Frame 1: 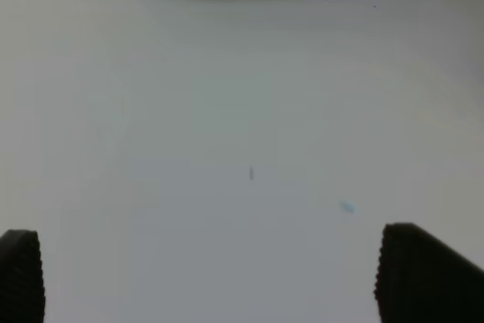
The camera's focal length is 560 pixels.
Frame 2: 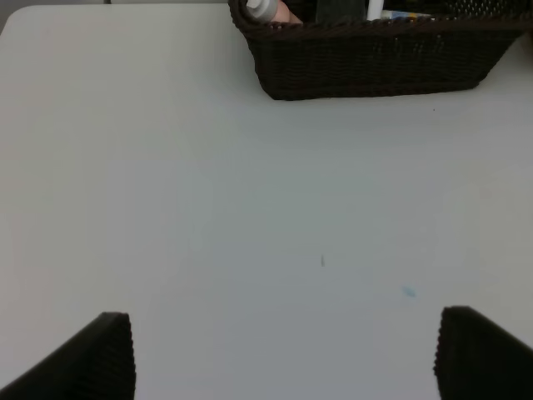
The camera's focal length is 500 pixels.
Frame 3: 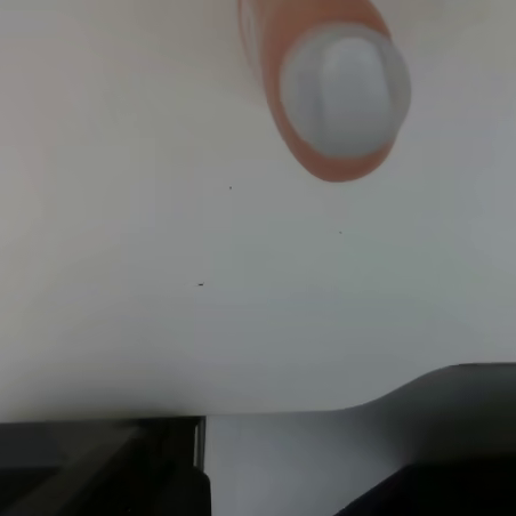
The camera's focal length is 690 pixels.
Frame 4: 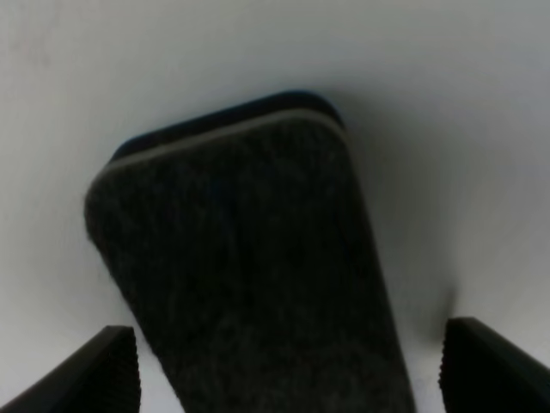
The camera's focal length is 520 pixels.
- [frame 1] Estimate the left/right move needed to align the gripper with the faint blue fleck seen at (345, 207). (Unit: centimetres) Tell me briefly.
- Just about 10.8 cm to the right.
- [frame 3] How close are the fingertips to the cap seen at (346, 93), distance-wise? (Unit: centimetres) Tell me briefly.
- Distance is 7.2 cm.
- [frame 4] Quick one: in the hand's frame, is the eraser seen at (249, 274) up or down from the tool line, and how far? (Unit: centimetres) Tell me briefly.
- Moving 2.8 cm up aligns it.
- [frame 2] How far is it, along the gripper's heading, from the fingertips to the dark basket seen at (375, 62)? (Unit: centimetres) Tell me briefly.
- 37.7 cm.
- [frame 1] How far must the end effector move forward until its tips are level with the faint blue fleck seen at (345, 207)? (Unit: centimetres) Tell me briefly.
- The faint blue fleck seen at (345, 207): 24.5 cm.
